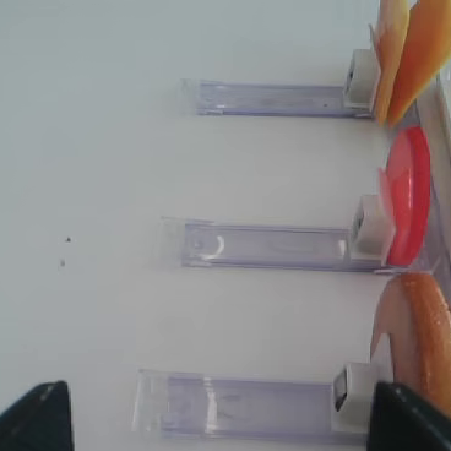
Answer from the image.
To reach the tomato slice, the hand has to go right.
The tomato slice lies ahead of the gripper tips, along the gripper axis, by 23.1 centimeters.
Measured in the wrist cam image, the tomato slice's vertical distance from the end effector's aim line is 0.6 centimeters up.
